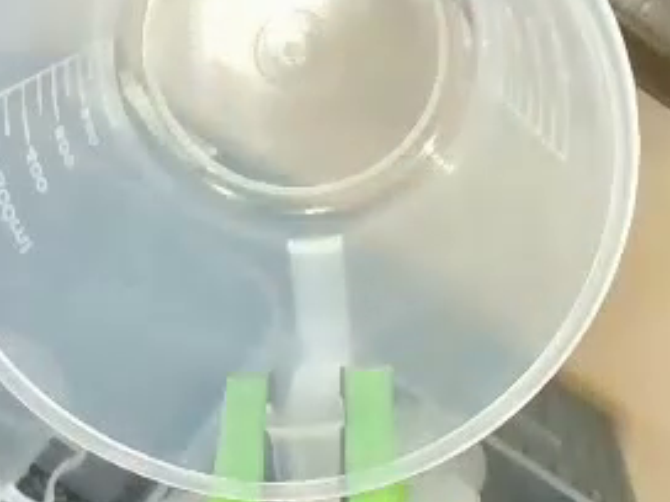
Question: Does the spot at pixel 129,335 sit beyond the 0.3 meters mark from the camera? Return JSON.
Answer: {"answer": false}

